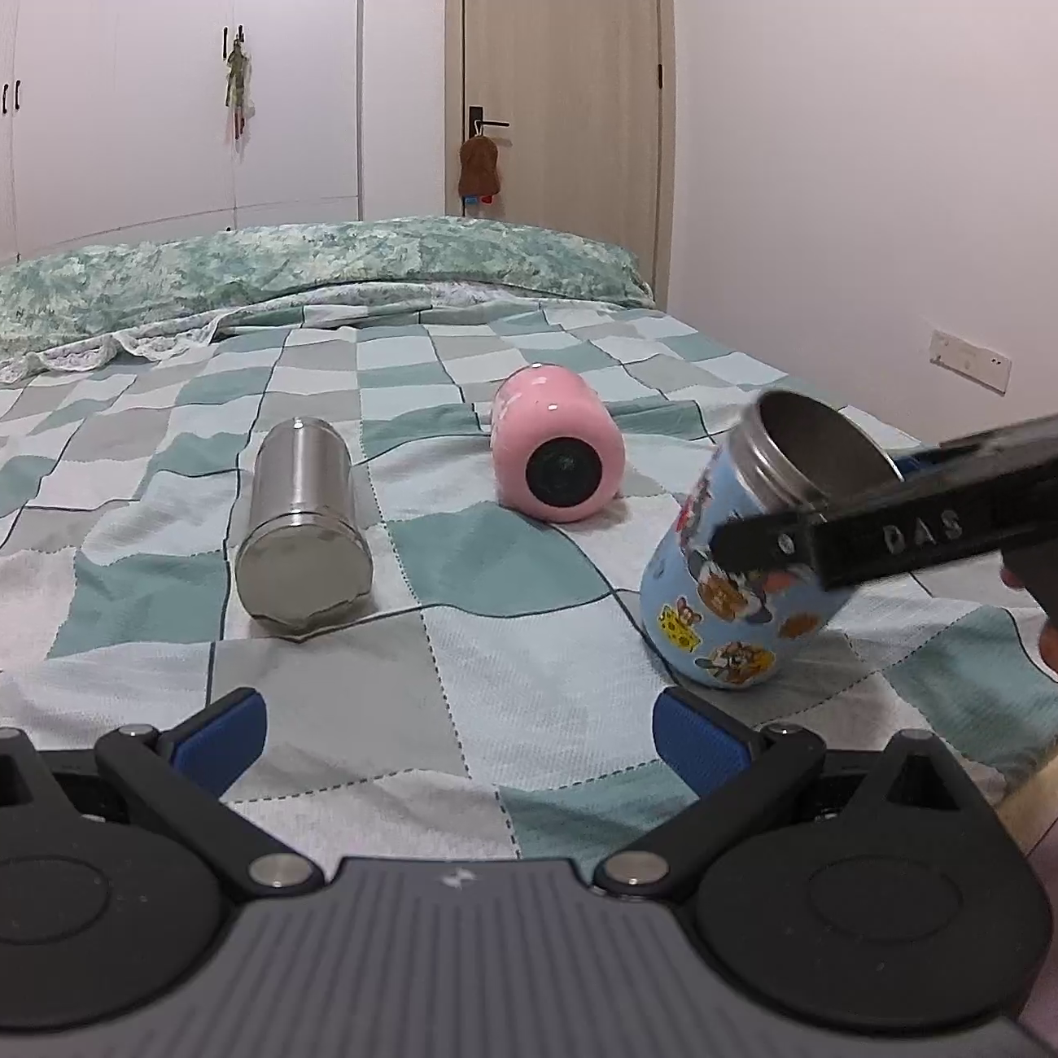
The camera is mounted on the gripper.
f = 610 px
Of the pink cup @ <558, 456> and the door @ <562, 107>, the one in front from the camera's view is the pink cup.
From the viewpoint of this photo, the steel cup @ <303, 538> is 27 cm away.
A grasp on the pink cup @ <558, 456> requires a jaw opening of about 8 cm.
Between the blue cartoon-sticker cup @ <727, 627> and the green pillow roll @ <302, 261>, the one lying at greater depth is the green pillow roll.
